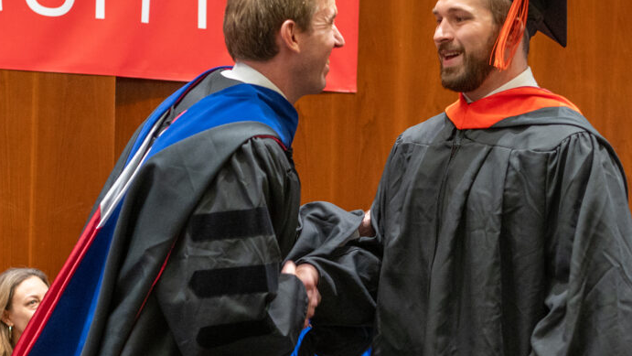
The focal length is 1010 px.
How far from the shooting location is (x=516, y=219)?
7.44 ft

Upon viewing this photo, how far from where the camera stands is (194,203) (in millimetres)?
2061

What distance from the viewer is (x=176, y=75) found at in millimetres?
4364

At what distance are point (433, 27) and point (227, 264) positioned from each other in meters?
2.94

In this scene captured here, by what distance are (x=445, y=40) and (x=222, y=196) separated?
0.76 metres

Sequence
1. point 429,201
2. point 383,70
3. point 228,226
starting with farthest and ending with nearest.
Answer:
point 383,70
point 429,201
point 228,226

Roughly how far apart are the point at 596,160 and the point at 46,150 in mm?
2651

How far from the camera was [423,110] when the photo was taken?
4.74 m

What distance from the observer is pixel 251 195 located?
6.82 ft

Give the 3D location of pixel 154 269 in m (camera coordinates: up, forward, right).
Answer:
(-0.18, 2.06, -0.32)

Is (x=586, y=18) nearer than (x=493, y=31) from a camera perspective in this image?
No

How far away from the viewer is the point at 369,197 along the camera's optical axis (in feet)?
15.3

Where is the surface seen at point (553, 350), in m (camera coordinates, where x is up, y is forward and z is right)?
(-0.36, 2.10, 0.50)

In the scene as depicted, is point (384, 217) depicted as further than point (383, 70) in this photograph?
No

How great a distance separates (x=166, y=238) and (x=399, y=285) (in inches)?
25.6

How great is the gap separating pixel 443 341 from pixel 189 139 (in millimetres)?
735

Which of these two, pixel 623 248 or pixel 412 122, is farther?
pixel 412 122

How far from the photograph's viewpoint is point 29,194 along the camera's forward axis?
420 cm

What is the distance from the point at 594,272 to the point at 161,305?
3.00 ft

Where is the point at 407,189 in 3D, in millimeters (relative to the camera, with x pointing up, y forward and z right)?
(-30, 2492, 227)

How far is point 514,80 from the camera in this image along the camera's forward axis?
2.49m

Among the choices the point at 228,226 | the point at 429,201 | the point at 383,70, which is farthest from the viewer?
the point at 383,70

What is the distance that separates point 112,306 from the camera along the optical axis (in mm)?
2125
